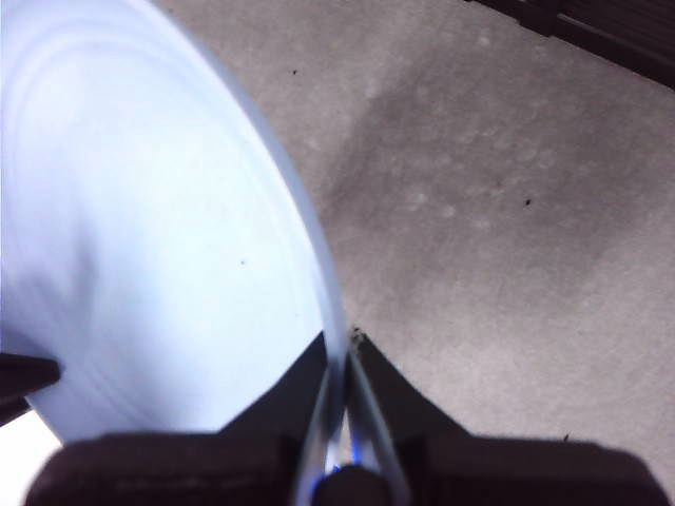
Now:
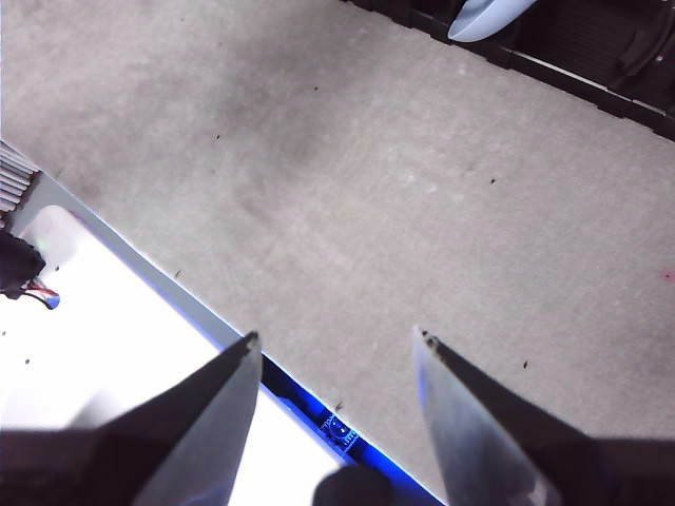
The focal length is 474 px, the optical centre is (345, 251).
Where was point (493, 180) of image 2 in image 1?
[527, 201]
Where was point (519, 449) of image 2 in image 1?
on the gripper
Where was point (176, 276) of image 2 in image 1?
hidden
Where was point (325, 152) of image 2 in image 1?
[313, 163]
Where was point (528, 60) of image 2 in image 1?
[576, 25]
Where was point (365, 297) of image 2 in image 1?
hidden
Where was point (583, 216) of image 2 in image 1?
[647, 252]
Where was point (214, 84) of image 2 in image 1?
hidden
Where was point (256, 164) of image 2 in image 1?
hidden
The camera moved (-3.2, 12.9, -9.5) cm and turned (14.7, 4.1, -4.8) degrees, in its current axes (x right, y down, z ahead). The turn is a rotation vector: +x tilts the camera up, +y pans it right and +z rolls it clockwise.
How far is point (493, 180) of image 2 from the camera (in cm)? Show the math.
In image 1: (527, 201)
Lens distortion: small
Corrected for the turn = (527, 201) rotated by (-14.7, -4.1, 4.8) degrees = (489, 337)
Parallax in y = 337 - 180 = 157 px
Pixels from centre = 337 - 251 = 86 px
Depth = (focal length * move down - pixels from centre * move ahead) / parallax = (474 * 12.9 - 86 * (-9.5)) / 157 = (6114.6 - (-817)) / 157 = 6931.6 / 157 = 44.2 cm
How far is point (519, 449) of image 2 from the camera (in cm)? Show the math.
In image 1: it moves with the camera, so can't triangulate
Estimated depth: about 7.7 cm
